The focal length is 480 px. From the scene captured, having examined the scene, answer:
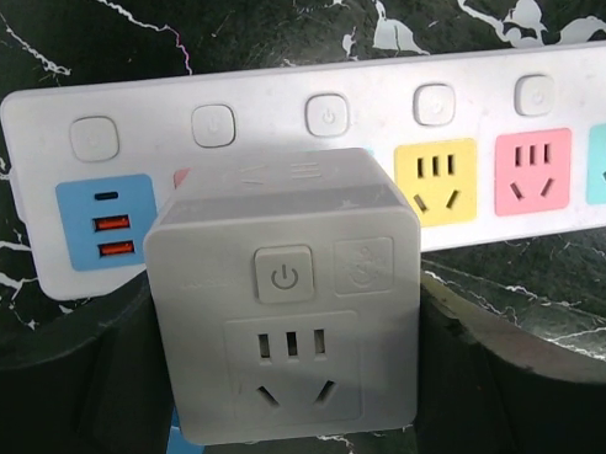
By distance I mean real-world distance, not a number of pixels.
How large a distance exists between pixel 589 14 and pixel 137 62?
7.89 inches

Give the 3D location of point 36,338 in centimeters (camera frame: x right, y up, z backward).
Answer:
(-4.6, -1.9, -8.3)

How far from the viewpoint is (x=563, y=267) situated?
0.245m

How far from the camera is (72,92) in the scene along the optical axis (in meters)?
0.163

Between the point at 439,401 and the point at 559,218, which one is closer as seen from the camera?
the point at 439,401

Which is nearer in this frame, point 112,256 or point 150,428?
point 150,428

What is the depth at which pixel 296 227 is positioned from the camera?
0.100 meters

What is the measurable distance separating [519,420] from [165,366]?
0.077 m

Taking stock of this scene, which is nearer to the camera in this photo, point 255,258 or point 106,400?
point 106,400

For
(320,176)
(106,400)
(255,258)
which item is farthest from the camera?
(320,176)

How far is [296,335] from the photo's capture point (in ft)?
0.353

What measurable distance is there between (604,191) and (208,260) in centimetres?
18.0

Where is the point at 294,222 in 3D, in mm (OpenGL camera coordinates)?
(-2, 1, -99)

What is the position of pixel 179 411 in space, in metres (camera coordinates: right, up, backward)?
(-0.029, -0.043, -0.113)

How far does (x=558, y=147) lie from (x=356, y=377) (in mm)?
140

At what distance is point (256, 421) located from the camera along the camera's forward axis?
115mm

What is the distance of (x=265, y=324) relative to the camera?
0.106 metres

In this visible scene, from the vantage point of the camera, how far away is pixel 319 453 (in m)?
0.252

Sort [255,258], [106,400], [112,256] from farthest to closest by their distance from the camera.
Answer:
1. [112,256]
2. [255,258]
3. [106,400]

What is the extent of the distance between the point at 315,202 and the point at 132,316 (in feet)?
0.146

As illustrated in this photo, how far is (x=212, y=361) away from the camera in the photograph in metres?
0.109

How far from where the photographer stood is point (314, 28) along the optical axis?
197 mm

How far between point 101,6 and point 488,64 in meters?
0.152
